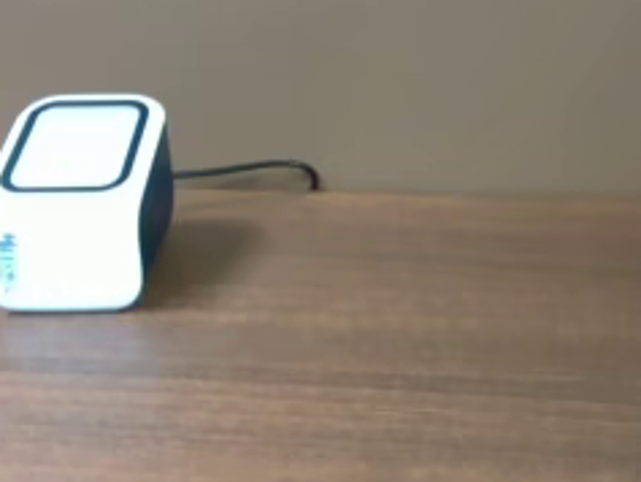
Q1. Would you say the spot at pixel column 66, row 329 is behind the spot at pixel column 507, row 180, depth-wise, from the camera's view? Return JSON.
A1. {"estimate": false}

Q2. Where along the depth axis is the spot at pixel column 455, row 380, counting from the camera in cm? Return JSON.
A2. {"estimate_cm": 42.7}

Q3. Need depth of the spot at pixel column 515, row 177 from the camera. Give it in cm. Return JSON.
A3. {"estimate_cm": 61.7}

